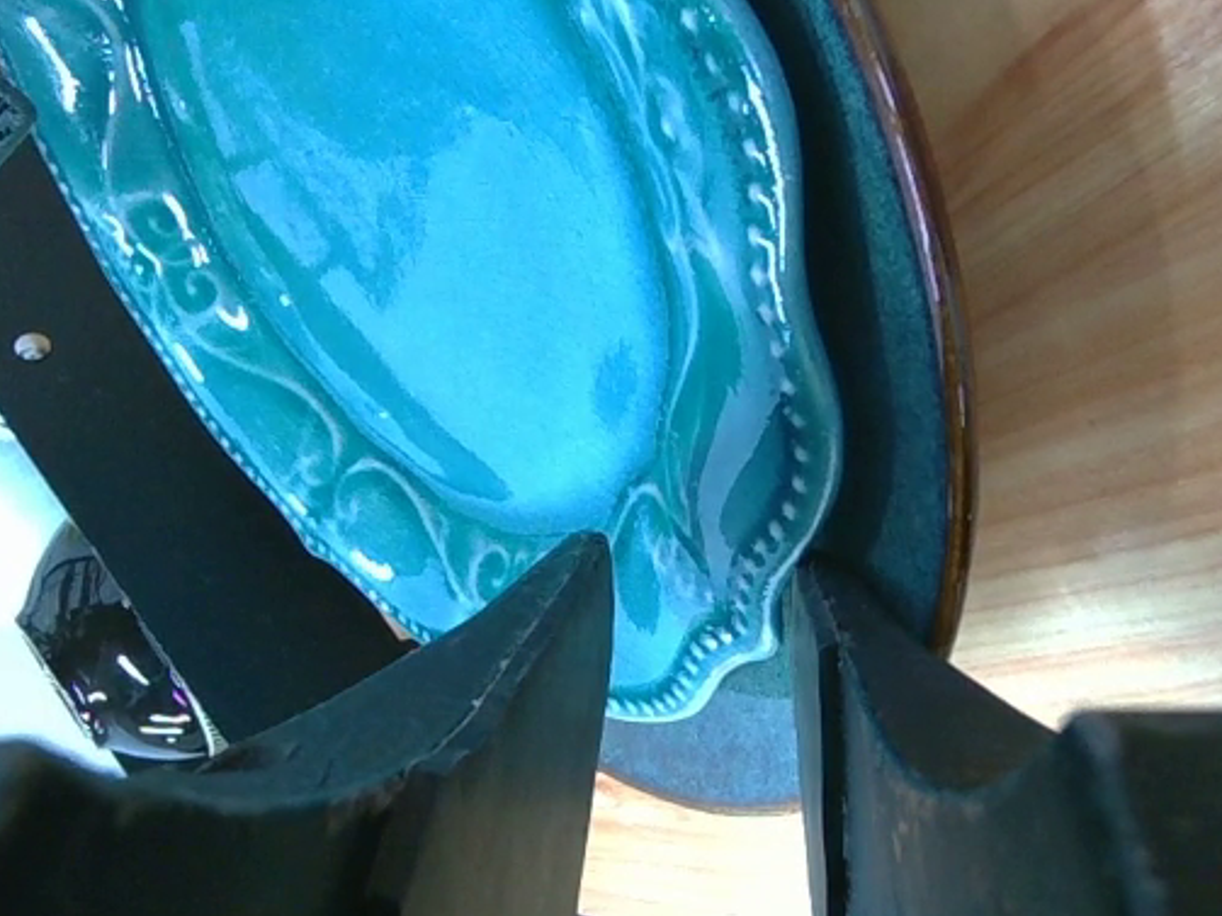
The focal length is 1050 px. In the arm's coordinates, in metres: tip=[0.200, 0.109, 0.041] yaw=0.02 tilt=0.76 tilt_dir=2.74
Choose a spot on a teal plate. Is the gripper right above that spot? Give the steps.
Teal plate: pixel (397, 74)
Going straight down, the gripper lands at: (698, 556)
Error right in the image ≈ -0.068 m
Error up in the image ≈ 0.055 m
Image right, in the arm's axes = (cos(yaw), sin(yaw)) = (cos(0.02), sin(0.02)) = (1.000, 0.020)
Image up, in the arm's axes = (-sin(yaw), cos(yaw)) = (-0.020, 1.000)
Move = error right × image right + error up × image up = -0.068 × (1.000, 0.020) + 0.055 × (-0.020, 1.000) = (-0.069, 0.054) m
Target = tip + move = (0.200, 0.109) + (-0.069, 0.054) = (0.131, 0.163) m
Distance to move = √((-0.069)² + 0.054²) = 0.088 m
Lined up (within 0.02 m)? 0.088 ≥ 0.02, so no
